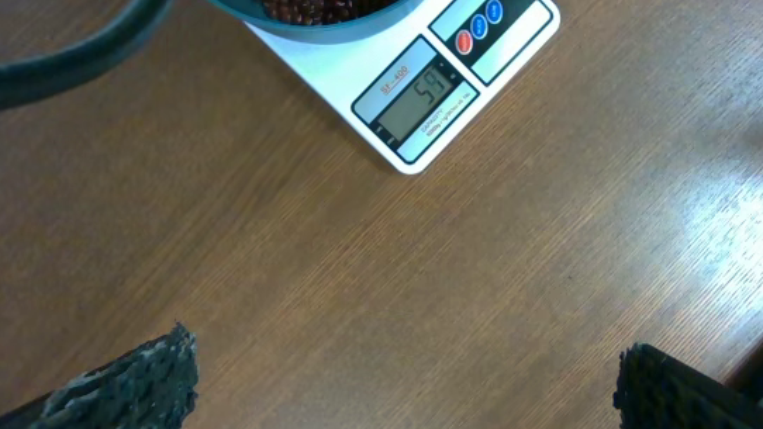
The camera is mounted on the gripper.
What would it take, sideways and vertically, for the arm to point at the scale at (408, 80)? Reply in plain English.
Slide 0.4 centimeters left and 1.3 centimeters up.
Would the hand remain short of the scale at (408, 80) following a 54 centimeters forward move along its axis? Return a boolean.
False
